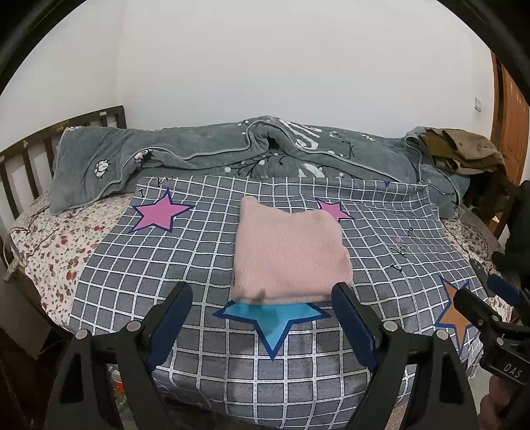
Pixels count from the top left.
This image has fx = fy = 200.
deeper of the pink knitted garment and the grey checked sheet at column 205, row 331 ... The pink knitted garment
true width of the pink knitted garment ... 0.19 m
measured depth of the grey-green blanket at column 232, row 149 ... 0.62 m
